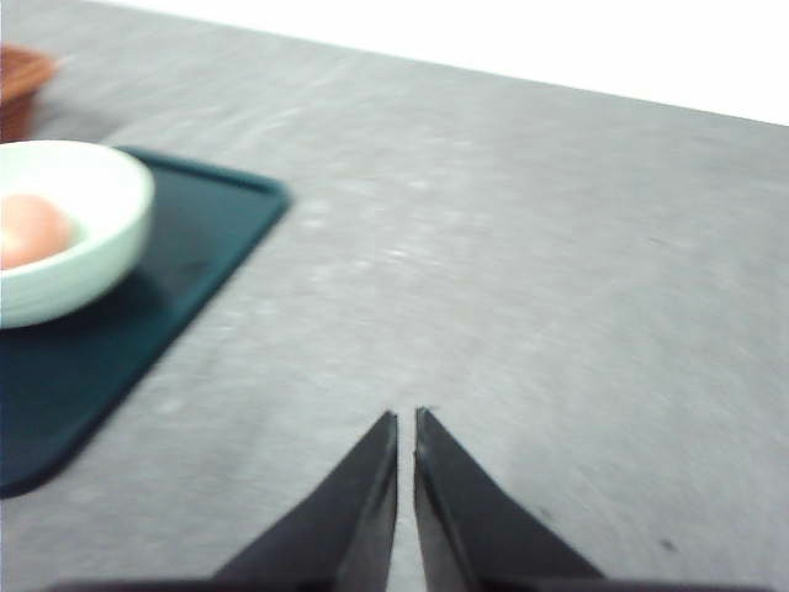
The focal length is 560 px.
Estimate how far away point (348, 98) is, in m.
0.576
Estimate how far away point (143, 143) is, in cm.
46.9
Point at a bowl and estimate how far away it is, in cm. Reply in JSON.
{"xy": [100, 185], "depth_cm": 33.8}
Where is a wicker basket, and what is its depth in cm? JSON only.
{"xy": [26, 68], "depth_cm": 41.5}
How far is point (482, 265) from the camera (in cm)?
38.2
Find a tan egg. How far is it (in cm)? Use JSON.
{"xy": [37, 231], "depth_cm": 30.5}
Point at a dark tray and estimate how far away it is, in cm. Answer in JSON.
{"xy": [69, 369], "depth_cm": 28.1}
